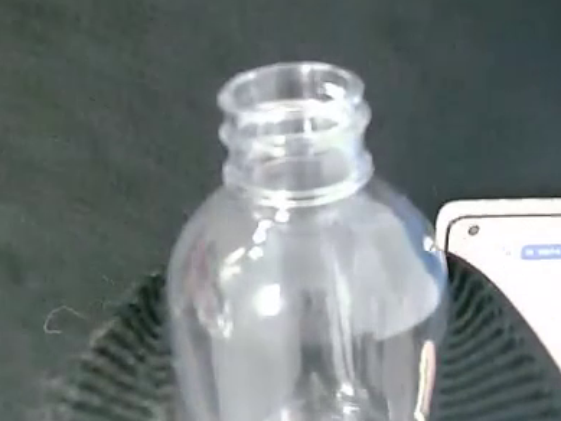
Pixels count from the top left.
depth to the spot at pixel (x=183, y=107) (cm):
23
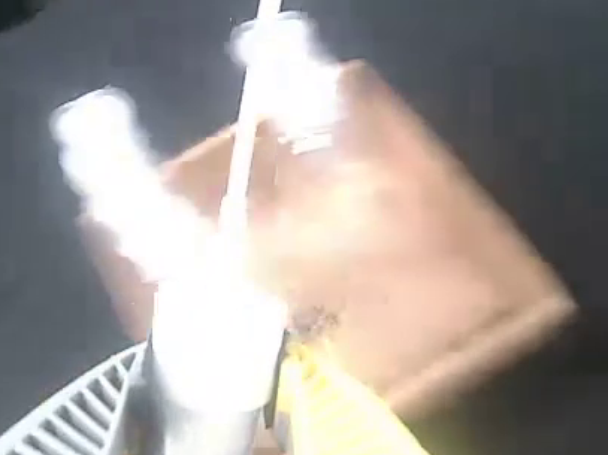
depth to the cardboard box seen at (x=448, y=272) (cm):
35
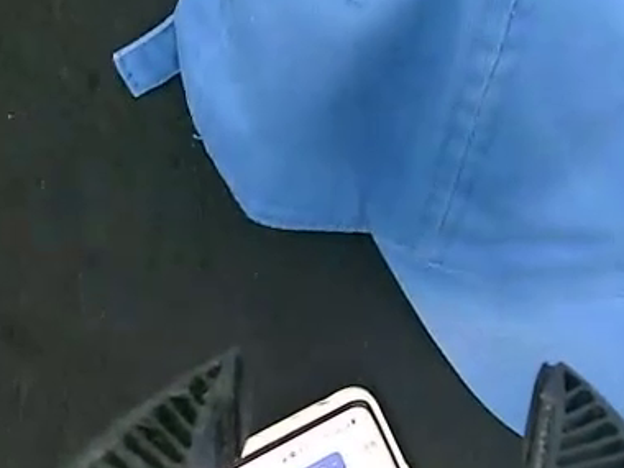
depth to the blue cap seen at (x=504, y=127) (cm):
18
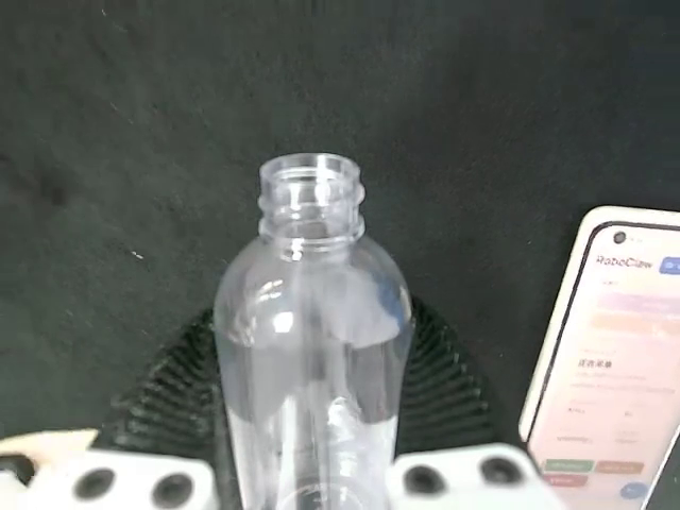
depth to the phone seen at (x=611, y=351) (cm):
19
